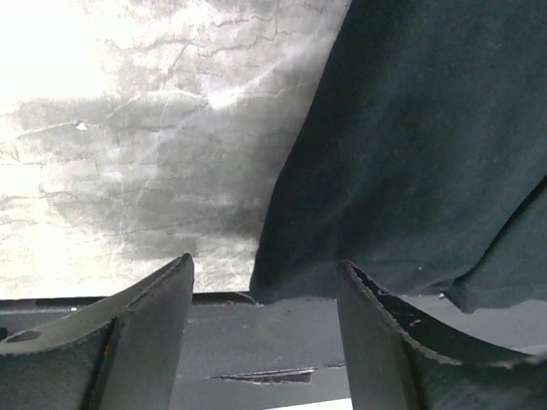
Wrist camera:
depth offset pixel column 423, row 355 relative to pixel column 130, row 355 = -2.7 cm.
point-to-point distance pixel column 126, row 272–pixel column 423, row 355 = 12.7 cm.
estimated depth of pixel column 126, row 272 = 15.7 cm.
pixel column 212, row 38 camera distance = 10.6 cm.
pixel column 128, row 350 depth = 8.7 cm.
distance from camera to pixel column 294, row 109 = 12.4 cm.
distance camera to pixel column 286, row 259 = 16.1 cm.
